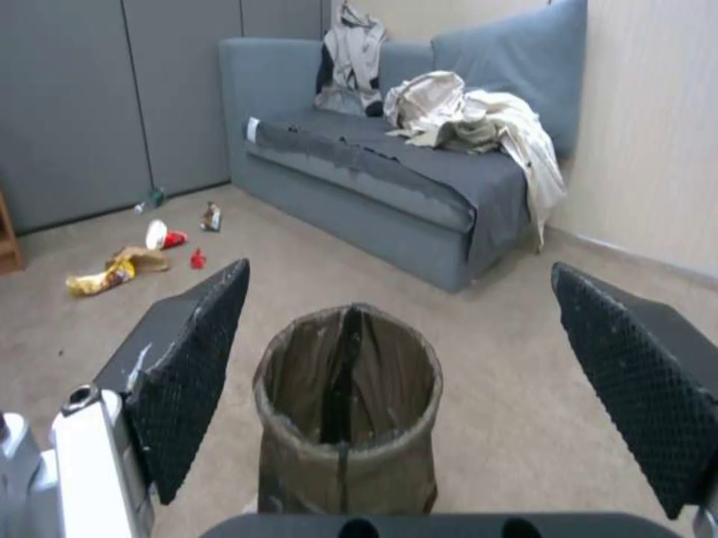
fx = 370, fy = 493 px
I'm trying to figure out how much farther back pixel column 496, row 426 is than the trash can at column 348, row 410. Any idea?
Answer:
Roughly 142 mm.
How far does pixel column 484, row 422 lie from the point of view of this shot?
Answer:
Close to 784 mm.
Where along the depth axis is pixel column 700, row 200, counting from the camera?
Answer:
The depth is 1292 mm.
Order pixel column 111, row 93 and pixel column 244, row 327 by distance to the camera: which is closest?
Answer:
Looks like pixel column 244, row 327.
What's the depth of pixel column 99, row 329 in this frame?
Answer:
It's roughly 997 mm from the lens.
